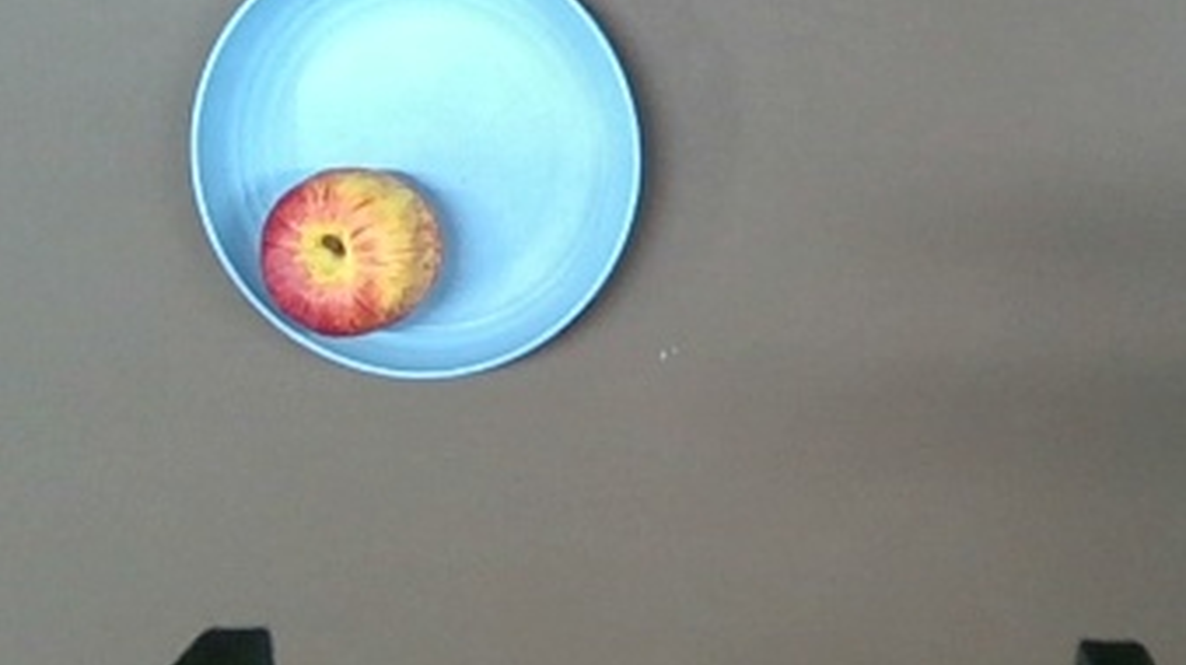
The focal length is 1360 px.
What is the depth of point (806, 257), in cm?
62.9
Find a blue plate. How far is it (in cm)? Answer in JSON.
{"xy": [414, 50], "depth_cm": 61.1}
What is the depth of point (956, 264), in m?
0.630
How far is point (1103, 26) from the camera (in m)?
0.616
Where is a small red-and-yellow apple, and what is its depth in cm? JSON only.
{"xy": [351, 239], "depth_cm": 56.7}
